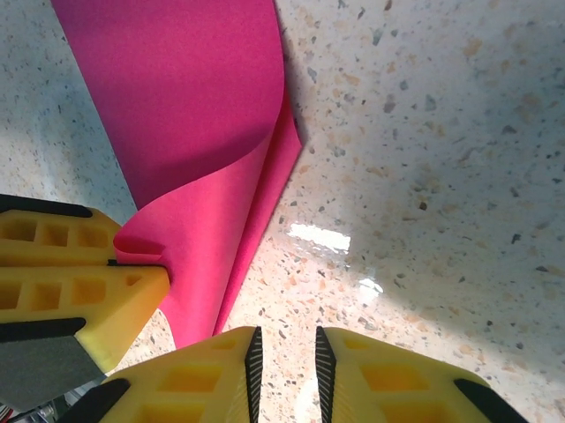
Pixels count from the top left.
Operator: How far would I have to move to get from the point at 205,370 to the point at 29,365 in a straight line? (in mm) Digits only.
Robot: 72
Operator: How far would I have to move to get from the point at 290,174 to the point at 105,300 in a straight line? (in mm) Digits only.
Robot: 74
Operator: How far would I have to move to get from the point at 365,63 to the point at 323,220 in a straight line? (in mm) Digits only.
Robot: 46
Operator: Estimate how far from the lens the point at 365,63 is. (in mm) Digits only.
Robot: 88
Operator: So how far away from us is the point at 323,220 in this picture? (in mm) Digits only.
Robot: 109
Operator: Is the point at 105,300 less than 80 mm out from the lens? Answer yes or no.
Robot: No.
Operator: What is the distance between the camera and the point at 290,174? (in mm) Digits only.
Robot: 110
